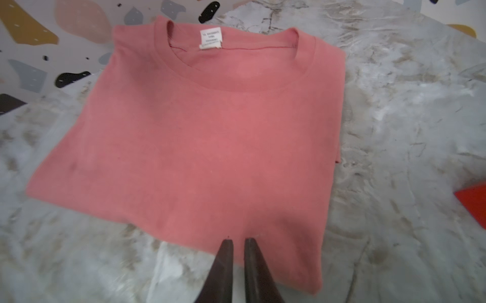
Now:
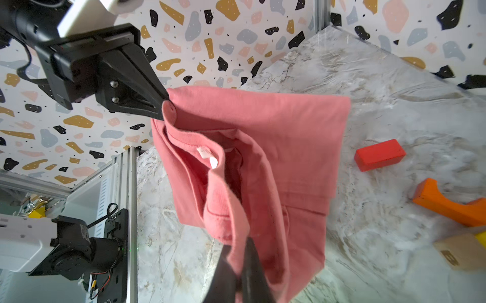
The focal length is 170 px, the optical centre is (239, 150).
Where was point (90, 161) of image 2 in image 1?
out of view
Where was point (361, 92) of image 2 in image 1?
[411, 64]
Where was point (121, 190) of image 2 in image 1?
out of view
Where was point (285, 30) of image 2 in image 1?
out of view
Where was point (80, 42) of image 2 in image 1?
out of view
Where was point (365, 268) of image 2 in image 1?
out of view
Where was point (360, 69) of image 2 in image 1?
[393, 30]
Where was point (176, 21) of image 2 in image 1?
out of view
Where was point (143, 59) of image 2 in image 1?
moved
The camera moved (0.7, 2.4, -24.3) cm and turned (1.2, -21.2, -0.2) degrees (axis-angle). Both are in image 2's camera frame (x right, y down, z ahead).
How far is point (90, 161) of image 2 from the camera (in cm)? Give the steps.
Match in image 1: out of view, so can't triangulate
Depth ~ 58.1 cm
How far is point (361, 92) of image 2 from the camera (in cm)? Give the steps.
Match in image 1: (411, 64)
Lens distortion: small, but non-square pixels can throw off triangulation
Depth ~ 36.0 cm
